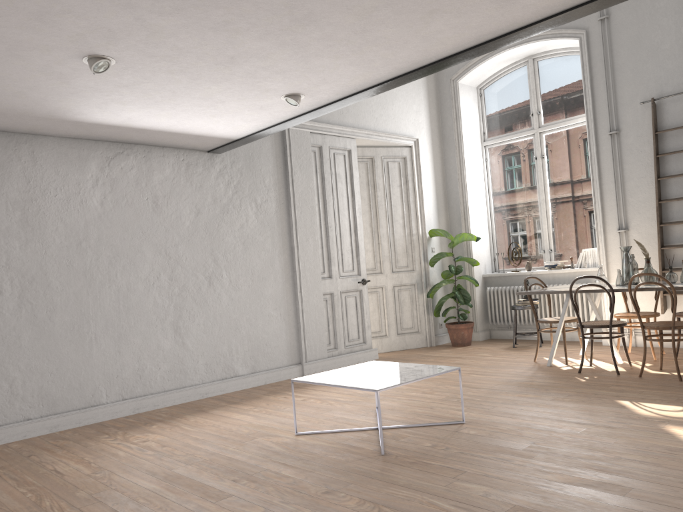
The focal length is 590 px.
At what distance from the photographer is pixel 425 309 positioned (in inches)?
324

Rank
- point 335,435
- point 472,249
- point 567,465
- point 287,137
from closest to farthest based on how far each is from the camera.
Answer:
1. point 567,465
2. point 335,435
3. point 287,137
4. point 472,249

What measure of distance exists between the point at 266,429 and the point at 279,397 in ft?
3.69

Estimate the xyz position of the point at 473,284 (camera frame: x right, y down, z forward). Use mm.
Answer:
(1808, 317, 8075)

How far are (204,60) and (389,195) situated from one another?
483 cm

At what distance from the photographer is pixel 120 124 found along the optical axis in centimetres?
480

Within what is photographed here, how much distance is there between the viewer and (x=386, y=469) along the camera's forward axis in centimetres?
331

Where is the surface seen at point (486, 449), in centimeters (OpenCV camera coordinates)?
(86, 112, 352)

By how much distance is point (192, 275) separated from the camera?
5820 mm

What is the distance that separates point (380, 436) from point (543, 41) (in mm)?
6051

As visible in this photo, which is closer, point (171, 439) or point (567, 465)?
point (567, 465)

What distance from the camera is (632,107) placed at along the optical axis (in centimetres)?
680

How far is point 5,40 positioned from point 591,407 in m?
4.38

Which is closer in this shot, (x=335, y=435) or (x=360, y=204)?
(x=335, y=435)

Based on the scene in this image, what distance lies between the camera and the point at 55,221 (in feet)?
16.3

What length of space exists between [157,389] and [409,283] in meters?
3.89

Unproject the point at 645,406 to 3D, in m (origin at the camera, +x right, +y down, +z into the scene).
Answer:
(2.17, 1.04, 4.22)

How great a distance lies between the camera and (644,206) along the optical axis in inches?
266

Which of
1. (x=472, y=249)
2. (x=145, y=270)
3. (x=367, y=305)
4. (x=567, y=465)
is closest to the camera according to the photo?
(x=567, y=465)

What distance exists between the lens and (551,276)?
790 cm

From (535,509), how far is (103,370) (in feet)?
12.8

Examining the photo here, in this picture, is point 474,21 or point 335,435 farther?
point 335,435

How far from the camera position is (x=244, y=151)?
6.34 meters
